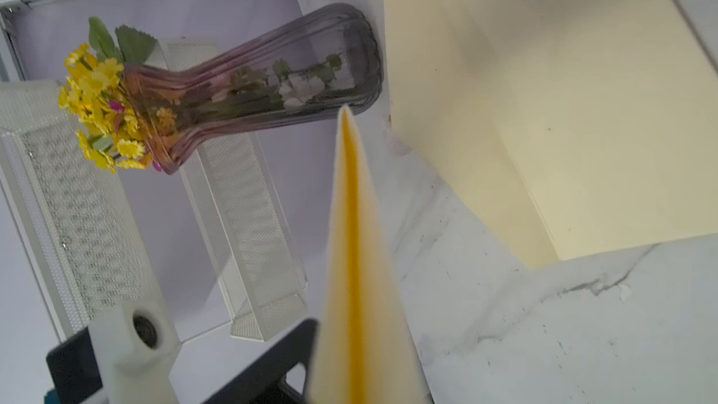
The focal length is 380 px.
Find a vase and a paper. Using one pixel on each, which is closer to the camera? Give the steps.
Vase: at (303, 71), depth: about 35.6 cm
Paper: at (562, 99), depth: about 18.8 cm
Comparison: 18.8 < 35.6
Answer: paper
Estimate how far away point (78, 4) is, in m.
0.532
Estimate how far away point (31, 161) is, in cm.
41.1
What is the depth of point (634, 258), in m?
0.180
